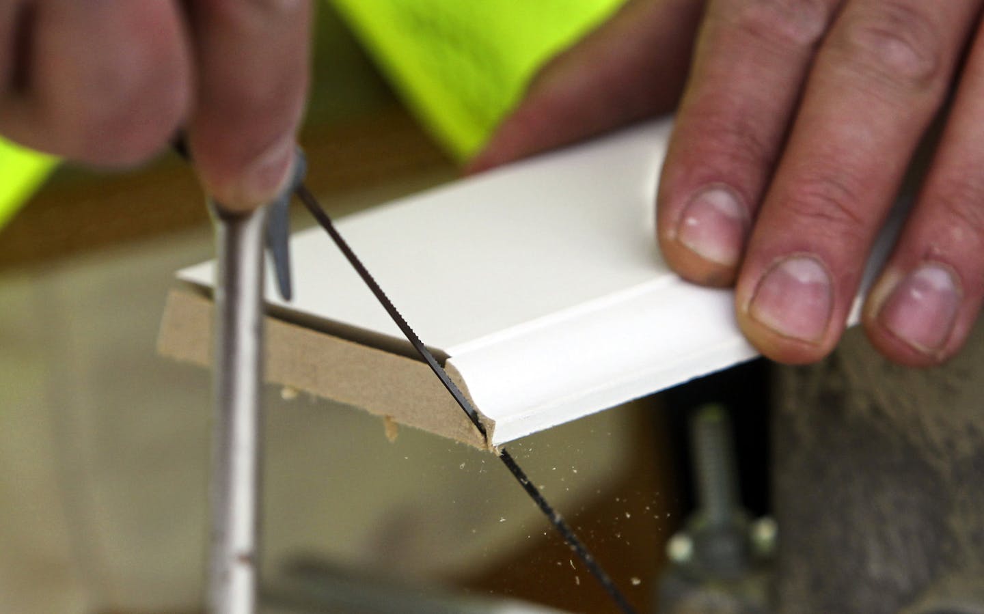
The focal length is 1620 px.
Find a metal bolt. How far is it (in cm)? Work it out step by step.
Location: (715, 466)
Opposite edges: (708, 404), (720, 526)
Size in the image = √((720 - 708)² + (526 - 404)²) = 123 px
True size ≈ 2.6 cm
Distance from the camera = focal length × true size / size in the image = 1620 × 2.6 / 123 = 34.2 cm
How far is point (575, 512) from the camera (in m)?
0.214
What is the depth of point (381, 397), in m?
0.212
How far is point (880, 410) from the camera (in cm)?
27.0
